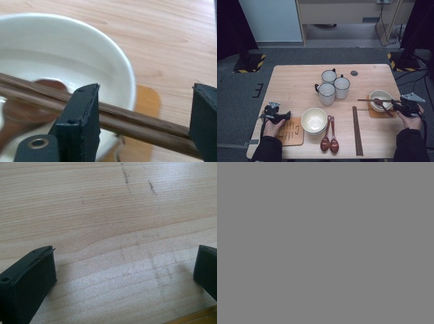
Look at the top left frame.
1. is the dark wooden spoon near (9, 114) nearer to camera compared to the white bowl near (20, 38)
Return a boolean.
true
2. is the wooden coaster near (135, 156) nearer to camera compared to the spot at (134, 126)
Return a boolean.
false
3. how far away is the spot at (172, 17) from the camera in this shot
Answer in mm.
I'd say 306 mm.
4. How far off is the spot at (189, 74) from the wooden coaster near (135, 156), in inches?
Approximately 4.4 in.
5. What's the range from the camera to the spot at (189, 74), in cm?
That's 24.3 cm.
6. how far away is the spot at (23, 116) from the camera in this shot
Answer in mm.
Maybe 143 mm.
